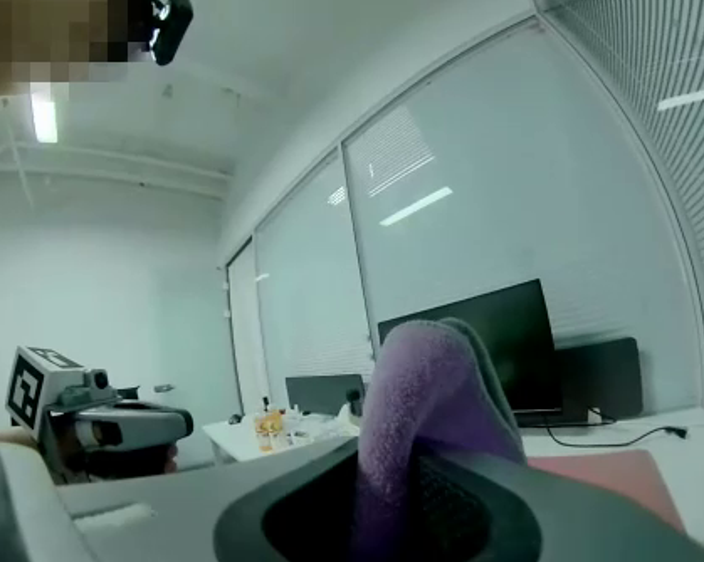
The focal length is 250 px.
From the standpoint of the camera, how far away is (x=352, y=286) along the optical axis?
1454 millimetres

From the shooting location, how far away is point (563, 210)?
712 millimetres

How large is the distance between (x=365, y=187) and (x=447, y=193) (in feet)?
1.77

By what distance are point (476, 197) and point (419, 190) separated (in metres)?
0.30

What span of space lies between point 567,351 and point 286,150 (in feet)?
8.18

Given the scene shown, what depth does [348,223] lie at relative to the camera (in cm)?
152.1

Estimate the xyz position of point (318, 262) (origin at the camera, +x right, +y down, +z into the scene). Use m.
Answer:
(-0.224, -0.124, 1.714)

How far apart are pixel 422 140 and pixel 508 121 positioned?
429 mm

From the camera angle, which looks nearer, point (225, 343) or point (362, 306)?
point (362, 306)

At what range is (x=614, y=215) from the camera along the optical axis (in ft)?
1.91

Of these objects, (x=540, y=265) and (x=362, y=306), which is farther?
(x=362, y=306)

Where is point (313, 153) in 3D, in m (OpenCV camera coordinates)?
(-0.306, -0.971, 1.886)

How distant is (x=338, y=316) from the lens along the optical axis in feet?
4.98

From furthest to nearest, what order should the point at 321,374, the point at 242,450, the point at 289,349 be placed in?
the point at 289,349 > the point at 321,374 > the point at 242,450

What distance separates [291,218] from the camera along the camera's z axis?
6.717ft

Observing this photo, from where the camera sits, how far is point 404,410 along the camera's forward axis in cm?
7.7

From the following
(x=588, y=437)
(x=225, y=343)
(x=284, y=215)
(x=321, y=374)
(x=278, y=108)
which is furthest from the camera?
(x=225, y=343)

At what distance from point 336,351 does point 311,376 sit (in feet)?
1.01

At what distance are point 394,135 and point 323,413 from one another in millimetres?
1733

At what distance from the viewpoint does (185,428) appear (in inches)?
7.35

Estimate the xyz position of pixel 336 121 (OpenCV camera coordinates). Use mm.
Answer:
(-131, -1139, 1715)

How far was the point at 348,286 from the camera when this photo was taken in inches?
58.04

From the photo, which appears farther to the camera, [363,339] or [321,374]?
[321,374]
